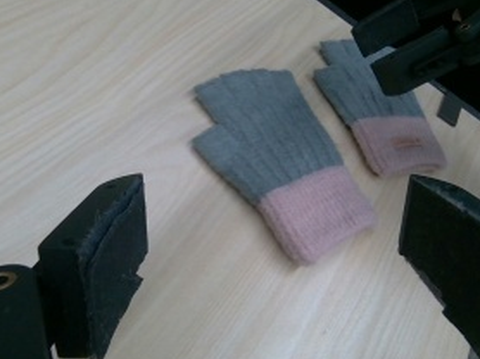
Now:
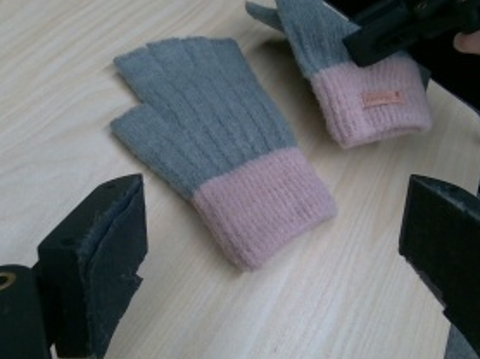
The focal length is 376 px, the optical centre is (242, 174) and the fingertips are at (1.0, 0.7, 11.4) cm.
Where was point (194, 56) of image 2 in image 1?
[257, 85]
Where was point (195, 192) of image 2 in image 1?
[263, 199]
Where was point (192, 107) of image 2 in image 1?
[257, 129]
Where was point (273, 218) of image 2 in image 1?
[325, 223]
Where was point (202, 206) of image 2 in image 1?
[268, 210]
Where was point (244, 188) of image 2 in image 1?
[301, 198]
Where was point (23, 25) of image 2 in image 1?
[122, 57]
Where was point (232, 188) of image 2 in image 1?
[292, 198]
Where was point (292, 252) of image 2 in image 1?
[339, 253]
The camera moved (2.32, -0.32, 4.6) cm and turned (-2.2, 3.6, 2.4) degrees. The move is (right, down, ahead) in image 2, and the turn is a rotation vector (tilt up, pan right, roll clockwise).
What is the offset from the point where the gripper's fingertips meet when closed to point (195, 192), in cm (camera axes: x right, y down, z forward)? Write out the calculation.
Match in image 1: (263, 199)
Lens distortion: small
Corrected for the turn = (263, 199) rotated by (2.2, -3.6, -2.4) degrees = (240, 184)
Shift in x = 240 − 195 = 45 px
Pixels from centre = 240 − 242 = -2 px
Depth = (focal length × move right − pixels from centre × move ahead) ÷ shift = (376 × 2.32 − (-2) × 4.6) ÷ 45 = (872.32 − (-9.2)) ÷ 45 = 881.52 ÷ 45 = 19.6 cm
Right of the camera = (x − centre x) × depth ÷ focal length = (195 − 242) × 19.6 ÷ 376 = -2.5 cm
Down from the camera = (y − centre y) × depth ÷ focal length = (192 − 174) × 19.6 ÷ 376 = 0.9 cm
Offset = (right, down, depth) − fingertips = (-2.5, 0.9, 19.6) − (1.0, 0.7, 11.4) = (-3.5, 0.2, 8.2) cm
Would closing now pinch that exact spot? no
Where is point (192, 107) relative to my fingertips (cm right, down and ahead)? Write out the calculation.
Match in image 1: (257, 129)
Lens distortion: small
Corrected for the turn = (257, 129) rotated by (2.2, -3.6, -2.4) degrees = (231, 114)
Shift in x = 231 − 192 = 39 px
Pixels from centre = 231 − 242 = -11 px
Depth = (focal length × move right − pixels from centre × move ahead) ÷ shift = (376 × 2.32 − (-11) × 4.6) ÷ 39 = (872.32 − (-50.6)) ÷ 39 = 922.92 ÷ 39 = 23.7 cm
Right of the camera = (x − centre x) × depth ÷ focal length = (192 − 242) × 23.7 ÷ 376 = -3.2 cm
Down from the camera = (y − centre y) × depth ÷ focal length = (107 − 174) × 23.7 ÷ 376 = -4.2 cm
Offset = (right, down, depth) − fingertips = (-3.2, -4.2, 23.7) − (1.0, 0.7, 11.4) = (-4.2, -4.9, 12.3) cm
Would closing now pinch that exact spot? no
